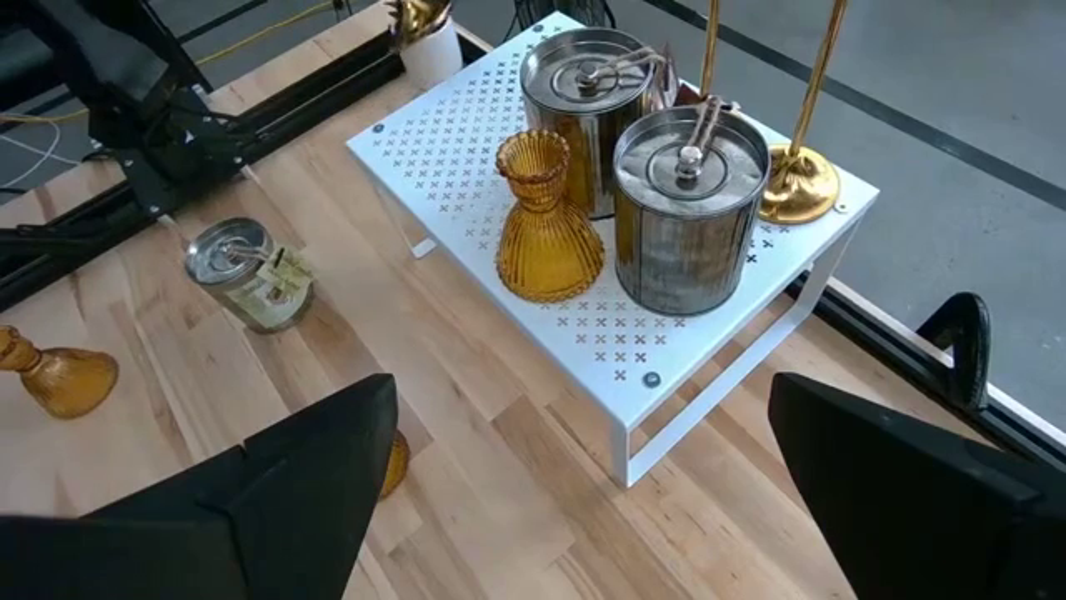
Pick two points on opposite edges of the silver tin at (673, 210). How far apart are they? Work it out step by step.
Physical span ≈ 6.7 cm
Endpoints: (617, 210), (757, 210)
Span in pixels = 757 − 617 = 140 px
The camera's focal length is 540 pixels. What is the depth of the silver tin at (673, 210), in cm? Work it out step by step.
Depth = focal length × physical span ÷ span in pixels = 540 × 6.7 ÷ 140 = 25.8 cm
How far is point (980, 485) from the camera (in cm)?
6.3
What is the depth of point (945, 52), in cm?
181.9
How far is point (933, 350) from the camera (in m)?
0.430
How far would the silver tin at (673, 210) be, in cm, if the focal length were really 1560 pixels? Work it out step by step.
Depth = focal length × physical span ÷ span in pixels = 1560 × 6.7 ÷ 140 = 74.7 cm
